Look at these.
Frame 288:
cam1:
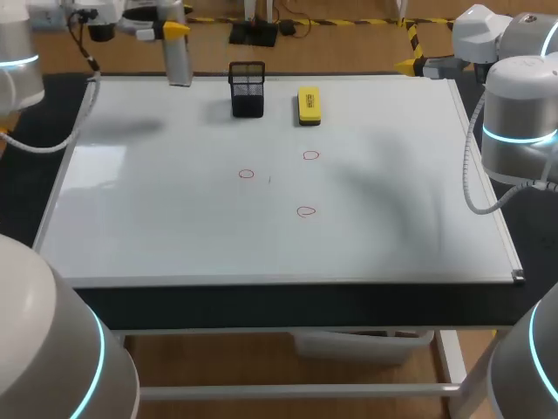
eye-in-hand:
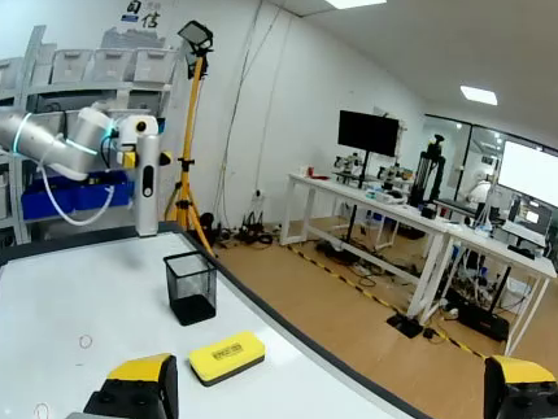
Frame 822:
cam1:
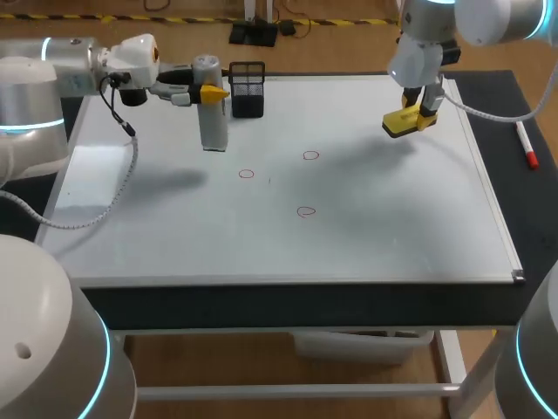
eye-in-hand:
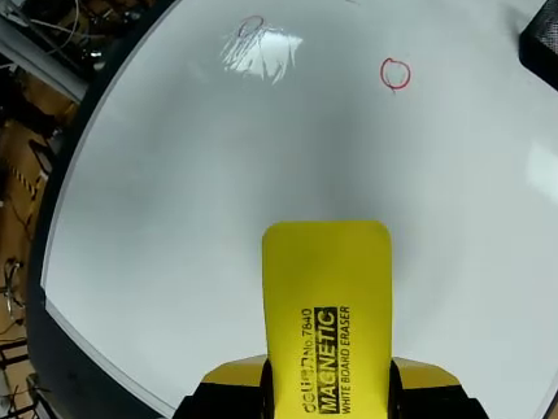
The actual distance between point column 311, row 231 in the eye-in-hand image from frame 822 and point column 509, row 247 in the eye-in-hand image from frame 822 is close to 0.2 m.
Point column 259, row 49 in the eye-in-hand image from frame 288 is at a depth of 2.6 m.
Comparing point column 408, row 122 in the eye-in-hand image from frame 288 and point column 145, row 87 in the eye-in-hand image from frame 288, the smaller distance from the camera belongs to point column 145, row 87 in the eye-in-hand image from frame 288.
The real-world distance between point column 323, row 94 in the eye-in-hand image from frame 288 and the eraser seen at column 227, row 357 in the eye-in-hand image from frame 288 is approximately 3.5 m.
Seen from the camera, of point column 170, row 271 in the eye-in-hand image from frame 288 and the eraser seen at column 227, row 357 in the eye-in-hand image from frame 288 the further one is point column 170, row 271 in the eye-in-hand image from frame 288.
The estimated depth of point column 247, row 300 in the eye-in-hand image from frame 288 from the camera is 0.5 m.
